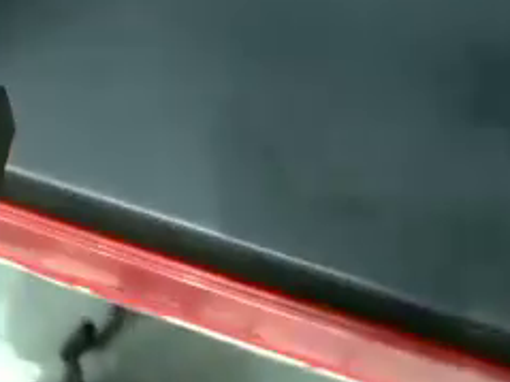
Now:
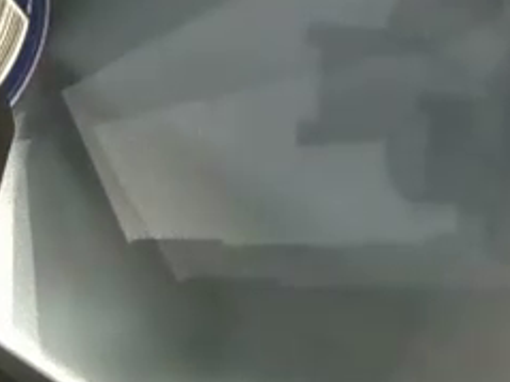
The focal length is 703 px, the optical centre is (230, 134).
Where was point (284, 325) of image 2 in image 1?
[129, 102]
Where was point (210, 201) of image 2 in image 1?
[71, 48]
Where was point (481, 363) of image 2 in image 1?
[252, 90]
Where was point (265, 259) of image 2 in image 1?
[109, 69]
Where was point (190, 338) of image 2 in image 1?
[76, 125]
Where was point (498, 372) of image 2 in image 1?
[264, 92]
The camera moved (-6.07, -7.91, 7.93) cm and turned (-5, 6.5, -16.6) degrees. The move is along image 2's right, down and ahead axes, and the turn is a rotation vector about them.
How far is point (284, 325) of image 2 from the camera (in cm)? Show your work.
In image 1: (129, 102)
Lens distortion: small
Corrected for the turn = (129, 102) rotated by (5, -6.5, 16.6) degrees = (69, -1)
Shift in y = -1 − 325 = -326 px
Pixels from centre = -1 − 134 = -135 px
Depth = (focal length × move down − pixels from centre × move ahead) / shift = (703 × (-7.91) − (-135) × 7.93) / (-326) = (-5560.73 − (-1070.55)) / (-326) = -4490.18 / (-326) = 13.8 cm
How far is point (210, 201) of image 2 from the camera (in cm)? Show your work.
In image 1: (71, 48)
Lens distortion: small
Corrected for the turn = (71, 48) rotated by (5, -6.5, 16.6) degrees = (24, -74)
Shift in y = -74 − 201 = -275 px
Pixels from centre = -74 − 134 = -208 px
Depth = (focal length × move down − pixels from centre × move ahead) / shift = (703 × (-7.91) − (-208) × 7.93) / (-275) = (-5560.73 − (-1649.44)) / (-275) = -3911.29 / (-275) = 14.2 cm
